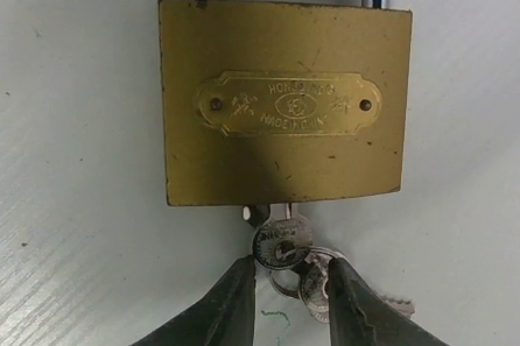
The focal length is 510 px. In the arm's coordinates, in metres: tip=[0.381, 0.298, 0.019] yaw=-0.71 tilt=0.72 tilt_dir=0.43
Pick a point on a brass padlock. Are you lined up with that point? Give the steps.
Brass padlock: pixel (285, 104)
Where the gripper would land, going straight down: (288, 265)
Offset right in the picture ~ -0.004 m
Offset up in the picture ~ 0.048 m
Picture right, in the arm's axes = (cos(yaw), sin(yaw)) = (cos(-0.71), sin(-0.71)) = (0.758, -0.652)
Picture up, in the arm's axes = (-sin(yaw), cos(yaw)) = (0.652, 0.758)
Move = offset right * picture right + offset up * picture up = -0.004 * (0.758, -0.652) + 0.048 * (0.652, 0.758) = (0.028, 0.039) m
Goal = tip + move = (0.381, 0.298) + (0.028, 0.039) = (0.409, 0.337) m
Distance to move = sqrt(0.028**2 + 0.039**2) = 0.048 m
Lined up (within 0.02 m)? 0.048 >= 0.02, so no
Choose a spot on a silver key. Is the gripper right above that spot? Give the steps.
Silver key: pixel (274, 244)
Where the gripper would land, going straight down: (288, 265)
Offset right in the picture ~ -0.004 m
Offset up in the picture ~ 0.007 m
Picture right, in the arm's axes = (cos(yaw), sin(yaw)) = (cos(-0.71), sin(-0.71)) = (0.758, -0.652)
Picture up, in the arm's axes = (-sin(yaw), cos(yaw)) = (0.652, 0.758)
Move = offset right * picture right + offset up * picture up = -0.004 * (0.758, -0.652) + 0.007 * (0.652, 0.758) = (0.002, 0.008) m
Goal = tip + move = (0.381, 0.298) + (0.002, 0.008) = (0.383, 0.306) m
Distance to move = sqrt(0.002**2 + 0.008**2) = 0.008 m
Lined up (within 0.02 m)? 0.008 < 0.02, so yes
